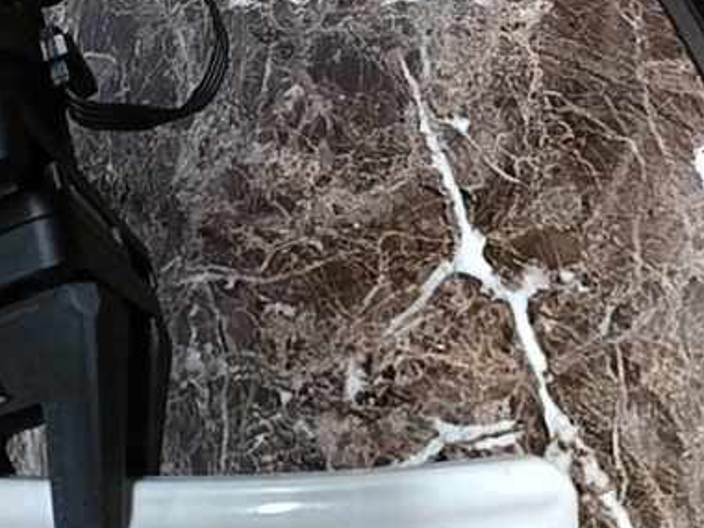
Straight-line distance, the surface at (69, 4) to the surface at (36, 452): 0.330 metres.
Of the two, the surface at (251, 377) and the surface at (658, 302), the farther is the surface at (251, 377).
Depth comparison of the surface at (0, 497) and the surface at (69, 4): the farther is the surface at (69, 4).
The distance from the camera to the surface at (36, 452) is 0.308 metres.
From where the picture was taken, the surface at (490, 195) is about 0.245 metres away.
